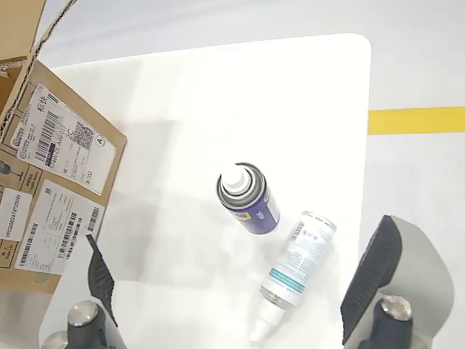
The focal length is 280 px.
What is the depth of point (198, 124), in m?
0.387
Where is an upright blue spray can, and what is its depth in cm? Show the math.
Location: (250, 204)
Edge pixels: (232, 214), (267, 185)
Apparent size = √((267 − 232)² + (214 − 185)²) = 45 px
Physical size ≈ 3.9 cm
Distance = focal length × physical size / apparent size = 280 × 3.9 / 45 = 24.3 cm
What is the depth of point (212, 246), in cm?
33.3
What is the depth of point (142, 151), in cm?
40.2
